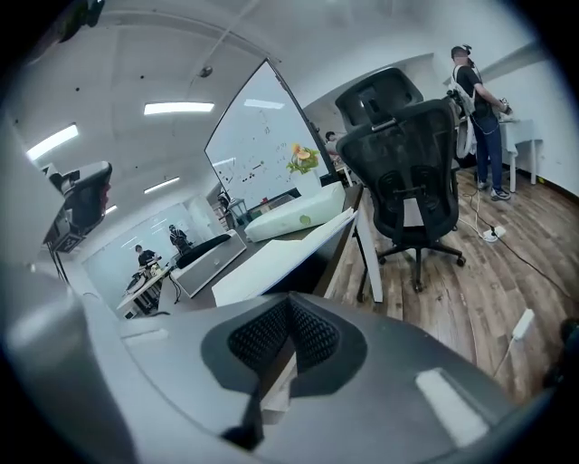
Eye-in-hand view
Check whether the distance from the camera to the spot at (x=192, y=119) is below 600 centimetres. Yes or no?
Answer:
yes
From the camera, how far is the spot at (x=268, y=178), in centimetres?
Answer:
104.0 centimetres from the camera.
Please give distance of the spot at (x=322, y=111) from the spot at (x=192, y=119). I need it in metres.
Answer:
Around 3.315 metres, point to point.
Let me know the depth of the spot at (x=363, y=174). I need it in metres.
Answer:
Estimated at 0.628 metres.
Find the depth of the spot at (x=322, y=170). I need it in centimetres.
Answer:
77.9 centimetres.
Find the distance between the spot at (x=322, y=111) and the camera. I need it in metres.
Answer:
That's 2.711 metres.
